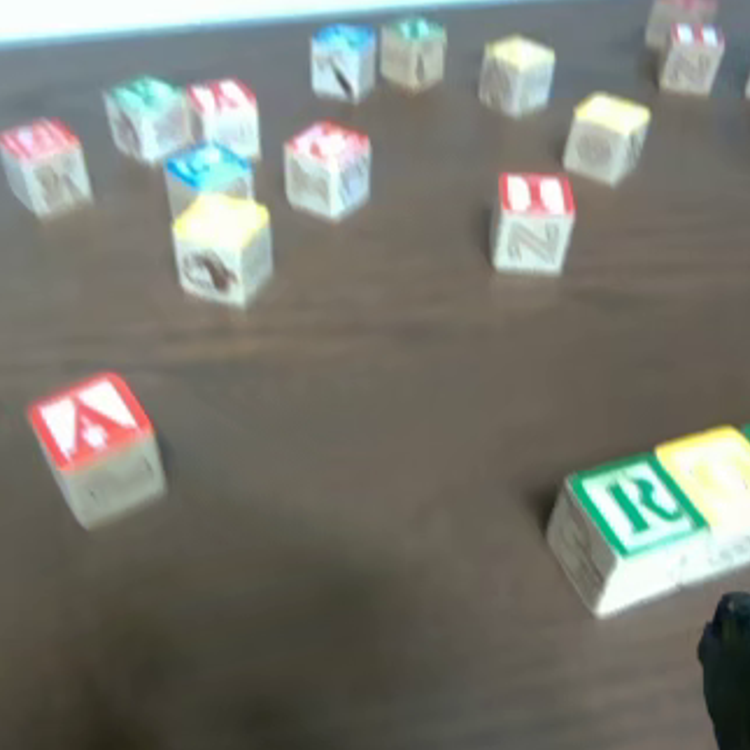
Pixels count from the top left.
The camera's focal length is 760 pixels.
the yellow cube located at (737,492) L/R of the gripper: Right.
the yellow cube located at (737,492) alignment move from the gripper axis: Right by 112 millimeters, down by 51 millimeters.
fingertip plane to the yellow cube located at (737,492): 103 millimeters.
